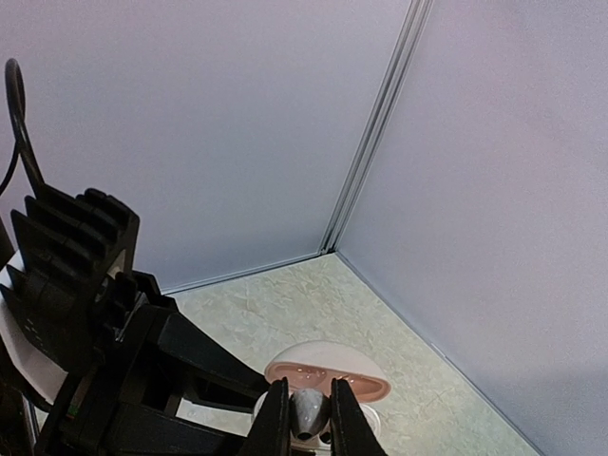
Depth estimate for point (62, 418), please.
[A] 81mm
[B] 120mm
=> A
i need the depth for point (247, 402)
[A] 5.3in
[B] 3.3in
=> A
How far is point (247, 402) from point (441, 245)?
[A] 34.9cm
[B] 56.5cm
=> B
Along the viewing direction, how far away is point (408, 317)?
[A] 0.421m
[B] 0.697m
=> B
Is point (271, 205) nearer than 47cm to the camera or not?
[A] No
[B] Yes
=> A
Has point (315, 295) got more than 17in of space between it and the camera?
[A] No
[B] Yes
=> B
